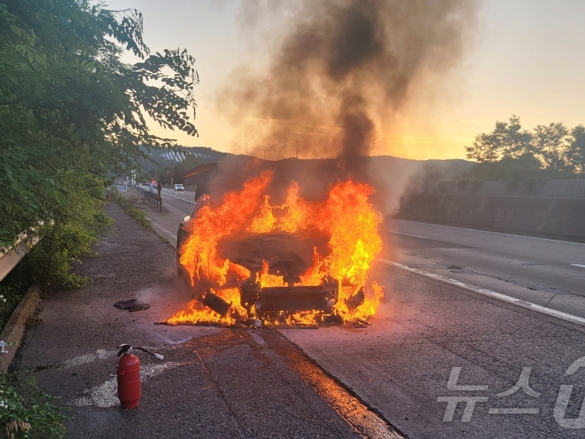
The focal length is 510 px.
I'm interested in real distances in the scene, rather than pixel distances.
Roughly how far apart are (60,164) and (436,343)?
4043 millimetres

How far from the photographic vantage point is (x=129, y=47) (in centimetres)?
489

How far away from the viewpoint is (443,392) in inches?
164

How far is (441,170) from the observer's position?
104ft

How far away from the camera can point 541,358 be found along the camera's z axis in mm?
5023

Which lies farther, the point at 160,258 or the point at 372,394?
the point at 160,258

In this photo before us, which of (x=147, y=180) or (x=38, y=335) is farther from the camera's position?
(x=38, y=335)

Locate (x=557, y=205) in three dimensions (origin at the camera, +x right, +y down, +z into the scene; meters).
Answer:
(9.38, -0.50, 18.44)

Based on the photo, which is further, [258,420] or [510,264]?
[510,264]

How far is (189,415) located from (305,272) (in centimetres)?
282

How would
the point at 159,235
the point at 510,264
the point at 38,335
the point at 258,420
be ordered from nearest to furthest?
the point at 258,420 → the point at 38,335 → the point at 510,264 → the point at 159,235

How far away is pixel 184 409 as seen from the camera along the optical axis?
12.3ft

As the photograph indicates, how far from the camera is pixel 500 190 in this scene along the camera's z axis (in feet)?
86.8

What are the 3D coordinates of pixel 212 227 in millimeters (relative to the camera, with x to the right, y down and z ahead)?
(-1138, 118, 7196)

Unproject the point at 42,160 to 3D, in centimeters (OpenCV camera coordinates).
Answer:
(-193, -45, 387)

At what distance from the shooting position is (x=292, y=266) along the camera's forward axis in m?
6.13

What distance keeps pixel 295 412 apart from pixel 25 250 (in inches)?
167

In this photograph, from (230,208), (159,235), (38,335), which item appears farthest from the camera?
(159,235)

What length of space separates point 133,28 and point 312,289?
342 centimetres

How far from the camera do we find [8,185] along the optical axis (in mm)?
3274

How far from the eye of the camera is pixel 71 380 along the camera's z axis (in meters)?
4.29

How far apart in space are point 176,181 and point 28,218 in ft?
17.2

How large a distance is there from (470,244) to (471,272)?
5.16 meters
